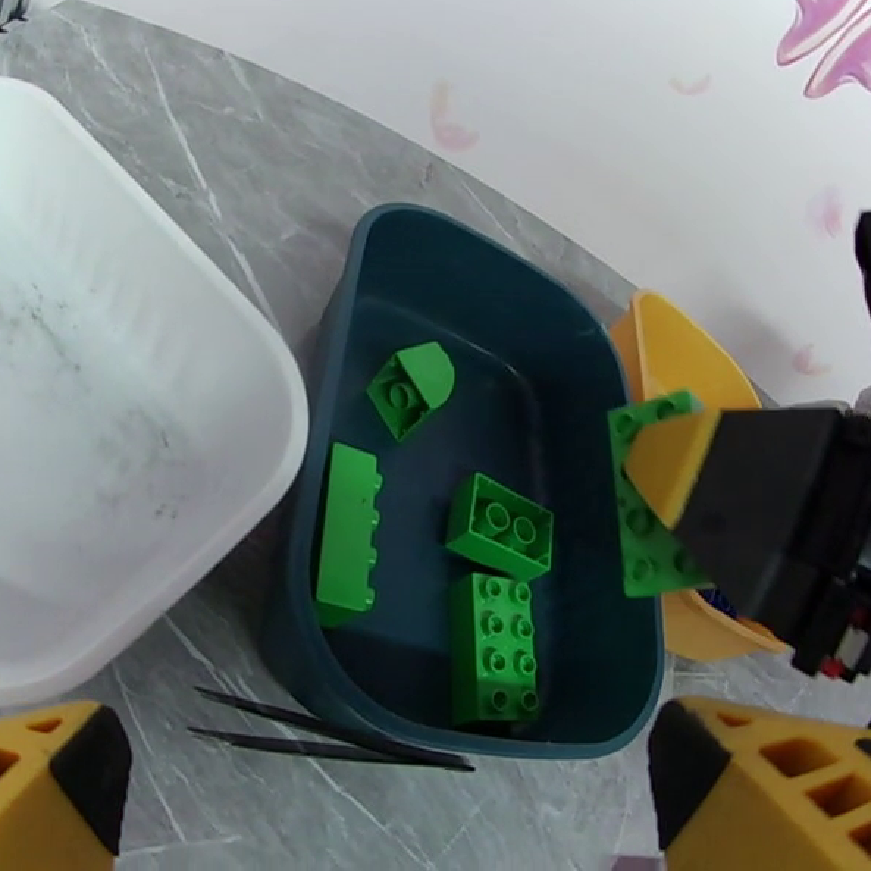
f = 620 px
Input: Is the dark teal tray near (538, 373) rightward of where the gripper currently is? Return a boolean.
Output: True
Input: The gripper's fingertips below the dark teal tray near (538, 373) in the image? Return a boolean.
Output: True.
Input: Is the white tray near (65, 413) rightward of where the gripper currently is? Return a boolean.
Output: False
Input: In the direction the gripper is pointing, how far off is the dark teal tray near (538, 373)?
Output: 27.5cm.
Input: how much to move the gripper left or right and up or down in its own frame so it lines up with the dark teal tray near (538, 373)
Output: 8.3cm right and 4.6cm down.
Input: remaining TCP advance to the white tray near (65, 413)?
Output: 13.8cm.
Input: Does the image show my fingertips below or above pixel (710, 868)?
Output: Above.
